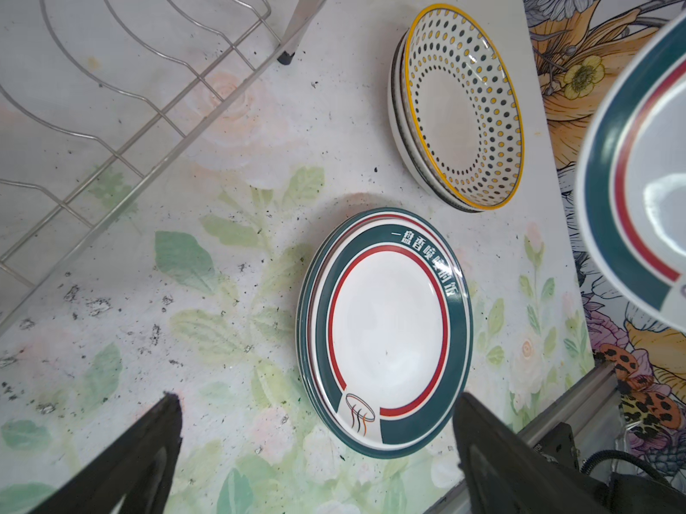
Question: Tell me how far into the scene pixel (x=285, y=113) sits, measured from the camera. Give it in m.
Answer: 0.252 metres

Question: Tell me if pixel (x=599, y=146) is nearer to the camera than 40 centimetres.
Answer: Yep

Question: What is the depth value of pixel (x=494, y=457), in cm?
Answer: 8.0 centimetres

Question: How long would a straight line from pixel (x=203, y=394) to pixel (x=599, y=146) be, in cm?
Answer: 28.5 centimetres

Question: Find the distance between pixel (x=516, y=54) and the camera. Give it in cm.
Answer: 51.2 centimetres

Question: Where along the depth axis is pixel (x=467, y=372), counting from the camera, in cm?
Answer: 30.0 centimetres

